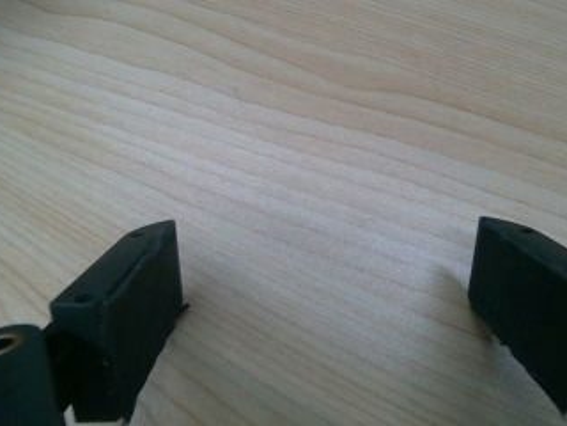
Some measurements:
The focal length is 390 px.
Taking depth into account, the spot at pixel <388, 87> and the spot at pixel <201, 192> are 8 cm apart.
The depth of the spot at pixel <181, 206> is 12 cm.
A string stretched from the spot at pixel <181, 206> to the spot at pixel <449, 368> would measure 9 cm.
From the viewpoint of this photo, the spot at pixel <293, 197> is 12 cm away.
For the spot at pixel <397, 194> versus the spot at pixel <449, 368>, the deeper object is the spot at pixel <397, 194>.
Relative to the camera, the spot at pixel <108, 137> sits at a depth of 13 cm.
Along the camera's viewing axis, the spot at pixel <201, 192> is 12 cm out.
